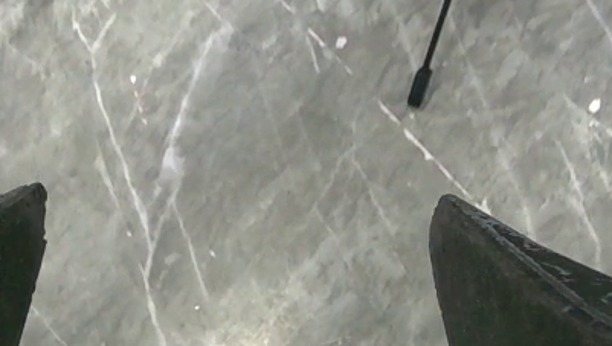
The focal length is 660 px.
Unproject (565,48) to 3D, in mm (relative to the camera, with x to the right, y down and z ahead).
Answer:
(144, -70, 372)

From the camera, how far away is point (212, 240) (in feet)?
1.196

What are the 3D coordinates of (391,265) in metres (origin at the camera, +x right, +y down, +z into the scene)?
(0.044, 0.048, 0.351)

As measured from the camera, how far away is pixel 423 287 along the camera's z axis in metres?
0.347

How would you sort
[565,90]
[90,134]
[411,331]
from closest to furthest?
[411,331]
[565,90]
[90,134]

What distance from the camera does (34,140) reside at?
393mm

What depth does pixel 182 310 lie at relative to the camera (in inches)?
14.03

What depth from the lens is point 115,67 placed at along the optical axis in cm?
40.0

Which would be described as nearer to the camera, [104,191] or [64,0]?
[104,191]

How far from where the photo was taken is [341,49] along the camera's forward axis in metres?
0.386

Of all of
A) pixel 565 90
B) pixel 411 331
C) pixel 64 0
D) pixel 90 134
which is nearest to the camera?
pixel 411 331

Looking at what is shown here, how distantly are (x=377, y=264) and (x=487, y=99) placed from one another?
0.110 m

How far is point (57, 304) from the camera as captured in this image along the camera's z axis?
0.365m

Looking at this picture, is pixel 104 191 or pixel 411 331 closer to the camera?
pixel 411 331

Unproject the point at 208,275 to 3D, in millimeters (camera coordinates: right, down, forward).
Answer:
(-54, 55, 360)

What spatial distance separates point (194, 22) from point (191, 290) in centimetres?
16.3

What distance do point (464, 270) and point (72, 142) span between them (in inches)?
12.36

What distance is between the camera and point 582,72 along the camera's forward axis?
36.7 cm

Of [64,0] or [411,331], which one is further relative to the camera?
[64,0]

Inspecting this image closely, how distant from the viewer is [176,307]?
0.357 m

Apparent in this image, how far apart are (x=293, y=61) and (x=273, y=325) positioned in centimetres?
15.0

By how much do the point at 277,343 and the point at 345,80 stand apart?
151 millimetres

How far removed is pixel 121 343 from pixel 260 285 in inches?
3.20
